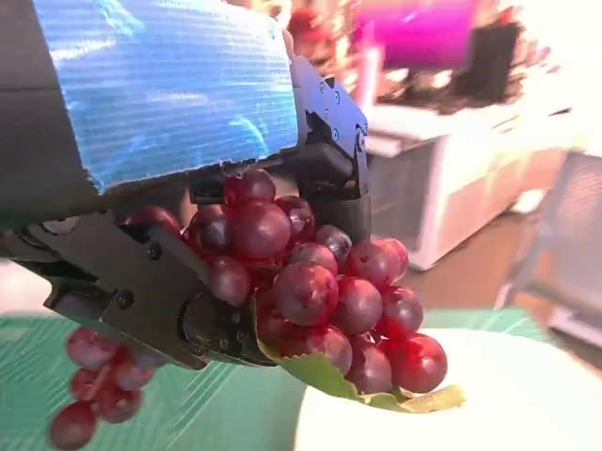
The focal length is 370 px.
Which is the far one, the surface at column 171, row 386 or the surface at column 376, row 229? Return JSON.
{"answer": "surface at column 376, row 229"}
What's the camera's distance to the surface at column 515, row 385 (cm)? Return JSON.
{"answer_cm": 30.6}
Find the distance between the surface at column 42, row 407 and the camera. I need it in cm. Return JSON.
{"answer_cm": 29.9}
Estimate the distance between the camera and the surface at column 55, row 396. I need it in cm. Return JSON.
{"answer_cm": 30.9}
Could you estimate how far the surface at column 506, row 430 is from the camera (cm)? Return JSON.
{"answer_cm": 29.2}
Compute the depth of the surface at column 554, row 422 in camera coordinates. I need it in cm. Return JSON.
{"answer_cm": 28.5}
